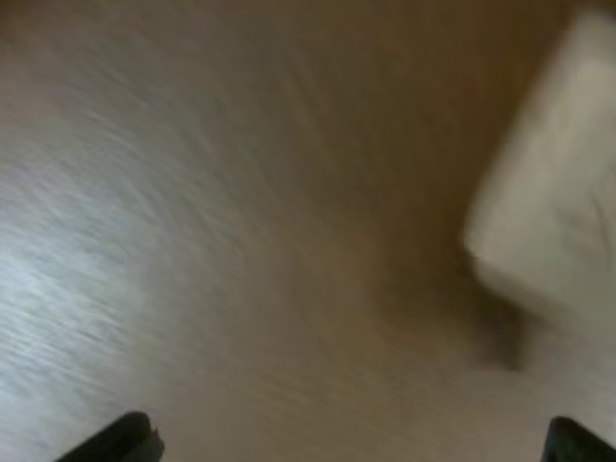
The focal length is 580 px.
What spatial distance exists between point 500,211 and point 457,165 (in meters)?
0.011

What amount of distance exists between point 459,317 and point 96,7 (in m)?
0.089

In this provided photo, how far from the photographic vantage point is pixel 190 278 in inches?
4.81

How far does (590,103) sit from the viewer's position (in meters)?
0.087

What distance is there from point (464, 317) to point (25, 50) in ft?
0.331

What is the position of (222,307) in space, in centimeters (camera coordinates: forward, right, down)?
(12.2, -1.8, 1.6)

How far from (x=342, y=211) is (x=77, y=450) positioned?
0.188 feet

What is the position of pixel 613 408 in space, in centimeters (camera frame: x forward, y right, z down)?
(10.2, 5.6, 3.3)

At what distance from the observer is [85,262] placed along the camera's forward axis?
13.0 cm

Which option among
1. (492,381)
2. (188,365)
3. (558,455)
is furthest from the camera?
(188,365)

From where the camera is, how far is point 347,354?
0.116 m

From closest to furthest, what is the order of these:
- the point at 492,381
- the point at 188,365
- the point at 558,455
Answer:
the point at 558,455
the point at 492,381
the point at 188,365

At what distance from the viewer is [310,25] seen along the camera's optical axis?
98 mm

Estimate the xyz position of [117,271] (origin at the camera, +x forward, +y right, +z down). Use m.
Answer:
(0.128, -0.041, 0.009)

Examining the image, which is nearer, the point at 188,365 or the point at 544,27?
the point at 544,27

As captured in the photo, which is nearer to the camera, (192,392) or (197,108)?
(197,108)

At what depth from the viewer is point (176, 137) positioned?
0.113 metres

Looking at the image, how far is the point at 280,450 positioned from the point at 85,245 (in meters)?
0.063

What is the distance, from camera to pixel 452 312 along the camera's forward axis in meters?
0.106

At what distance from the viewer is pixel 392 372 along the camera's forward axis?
0.114 metres

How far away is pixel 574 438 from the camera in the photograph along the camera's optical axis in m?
0.081

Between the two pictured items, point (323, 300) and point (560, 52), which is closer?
point (560, 52)
